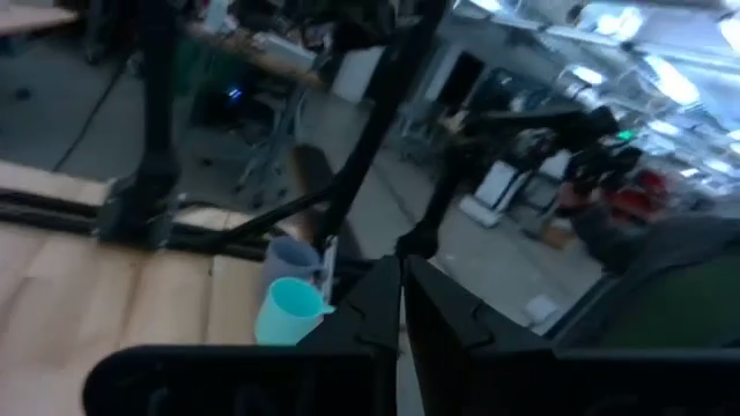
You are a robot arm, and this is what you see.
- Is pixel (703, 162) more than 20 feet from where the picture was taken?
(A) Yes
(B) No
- (B)
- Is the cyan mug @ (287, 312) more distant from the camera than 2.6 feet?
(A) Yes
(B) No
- (B)
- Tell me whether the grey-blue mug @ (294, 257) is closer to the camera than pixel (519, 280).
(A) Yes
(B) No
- (A)
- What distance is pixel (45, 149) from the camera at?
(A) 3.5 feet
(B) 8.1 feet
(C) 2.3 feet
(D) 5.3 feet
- (B)
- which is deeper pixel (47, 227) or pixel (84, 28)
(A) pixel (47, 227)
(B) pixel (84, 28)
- (B)
